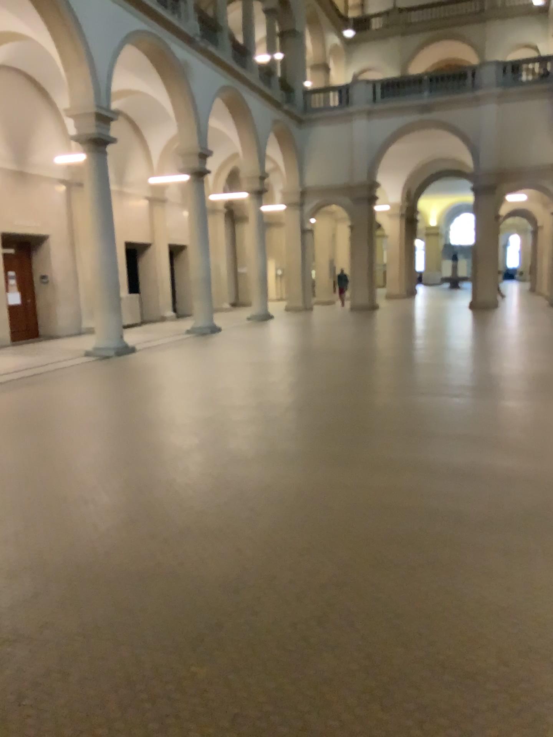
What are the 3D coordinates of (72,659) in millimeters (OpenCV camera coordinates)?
(-824, 1212, 2465)

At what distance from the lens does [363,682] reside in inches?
89.9

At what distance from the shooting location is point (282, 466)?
473 centimetres

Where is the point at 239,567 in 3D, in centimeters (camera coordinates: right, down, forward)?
(-19, 108, 318)

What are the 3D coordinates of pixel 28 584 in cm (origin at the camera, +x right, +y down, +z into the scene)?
(-125, 114, 308)

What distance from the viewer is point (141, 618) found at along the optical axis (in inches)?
108

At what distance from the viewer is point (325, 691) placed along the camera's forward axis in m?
2.25

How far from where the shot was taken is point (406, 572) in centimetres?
307

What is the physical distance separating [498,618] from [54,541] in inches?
96.2

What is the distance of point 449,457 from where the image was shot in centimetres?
482

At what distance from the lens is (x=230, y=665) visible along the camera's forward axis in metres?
2.41

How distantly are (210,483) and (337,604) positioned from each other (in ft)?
5.86

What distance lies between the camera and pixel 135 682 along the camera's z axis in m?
2.32

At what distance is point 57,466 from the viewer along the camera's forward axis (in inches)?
190

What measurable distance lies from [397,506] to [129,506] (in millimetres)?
1761

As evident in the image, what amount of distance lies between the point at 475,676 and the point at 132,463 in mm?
3213

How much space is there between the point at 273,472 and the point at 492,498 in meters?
1.57
